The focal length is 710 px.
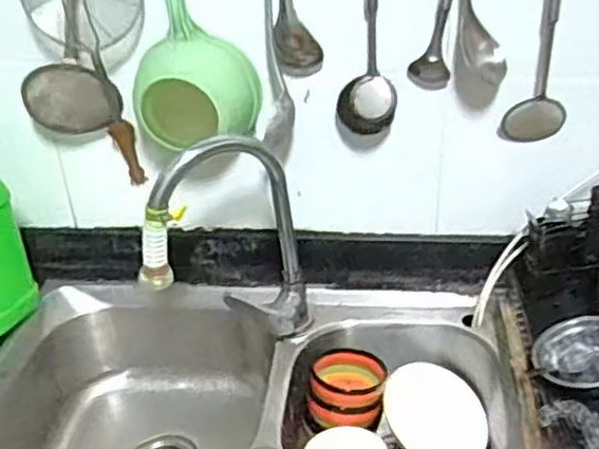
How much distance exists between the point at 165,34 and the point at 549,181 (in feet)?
2.00

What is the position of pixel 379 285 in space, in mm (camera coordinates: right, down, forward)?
(137, 103, 1189)

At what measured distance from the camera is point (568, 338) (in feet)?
3.16

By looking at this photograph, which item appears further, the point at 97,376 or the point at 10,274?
the point at 97,376

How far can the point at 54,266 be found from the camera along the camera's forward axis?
1.28m

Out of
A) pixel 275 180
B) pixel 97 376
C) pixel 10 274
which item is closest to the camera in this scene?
pixel 275 180

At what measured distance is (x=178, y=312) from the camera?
120.4 cm

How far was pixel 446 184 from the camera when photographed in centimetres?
110.8

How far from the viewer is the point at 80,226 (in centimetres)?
123.2

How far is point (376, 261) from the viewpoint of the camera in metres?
1.18

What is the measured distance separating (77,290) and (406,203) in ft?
1.79

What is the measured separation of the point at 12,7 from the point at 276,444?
69.8 cm

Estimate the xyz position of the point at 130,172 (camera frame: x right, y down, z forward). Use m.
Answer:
(-0.255, -0.082, 1.154)

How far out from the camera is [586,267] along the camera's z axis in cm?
100.1

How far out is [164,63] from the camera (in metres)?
0.99

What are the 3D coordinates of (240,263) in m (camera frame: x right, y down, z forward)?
(-0.093, 0.064, 1.209)

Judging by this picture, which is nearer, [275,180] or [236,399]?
[275,180]

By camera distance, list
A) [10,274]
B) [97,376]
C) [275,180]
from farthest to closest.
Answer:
1. [97,376]
2. [10,274]
3. [275,180]

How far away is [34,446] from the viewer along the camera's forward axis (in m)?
1.14

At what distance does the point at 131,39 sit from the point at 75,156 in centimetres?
23.2

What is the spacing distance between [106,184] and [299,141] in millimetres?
313

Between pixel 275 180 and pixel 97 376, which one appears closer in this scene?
pixel 275 180

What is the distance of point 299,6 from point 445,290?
509mm
